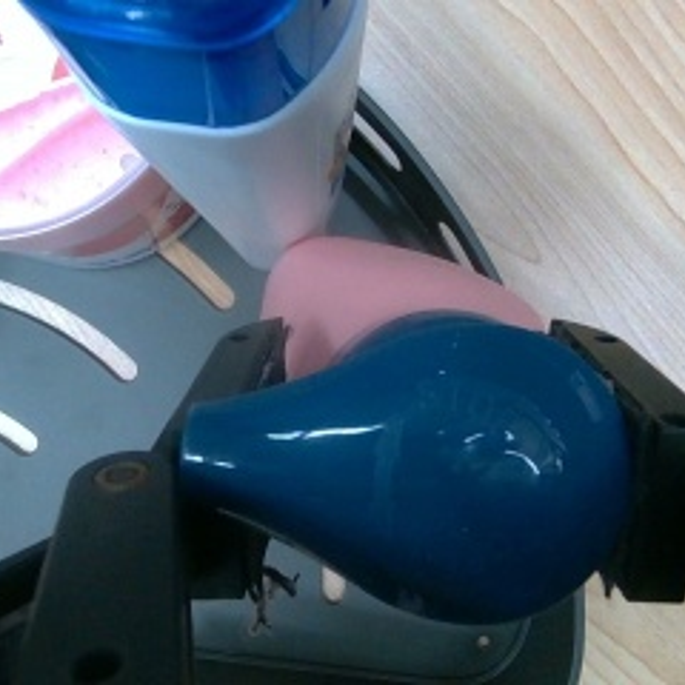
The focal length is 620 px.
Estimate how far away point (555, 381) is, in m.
0.078
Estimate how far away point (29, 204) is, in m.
0.137
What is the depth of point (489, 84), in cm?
21.7
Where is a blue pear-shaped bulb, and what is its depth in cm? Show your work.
Position in the image: (426, 463)
Edges: (203, 405), (626, 511)
Size in pixels = √((626 - 203)² + (511 - 405)²) = 436 px
True size ≈ 5.5 cm
Depth = focal length · true size / size in pixels = 620 · 5.5 / 436 = 7.8 cm
